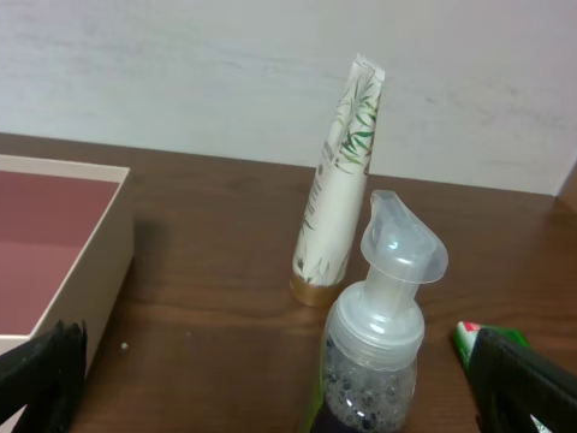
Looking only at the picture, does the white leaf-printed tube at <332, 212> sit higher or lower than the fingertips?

higher

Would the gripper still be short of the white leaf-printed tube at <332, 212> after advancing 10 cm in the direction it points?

yes

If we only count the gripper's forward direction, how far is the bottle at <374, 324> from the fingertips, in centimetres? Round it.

approximately 6 cm

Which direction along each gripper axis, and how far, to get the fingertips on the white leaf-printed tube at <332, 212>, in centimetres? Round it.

right 4 cm, down 5 cm and forward 21 cm

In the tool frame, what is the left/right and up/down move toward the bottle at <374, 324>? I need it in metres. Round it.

right 0.04 m and down 0.04 m

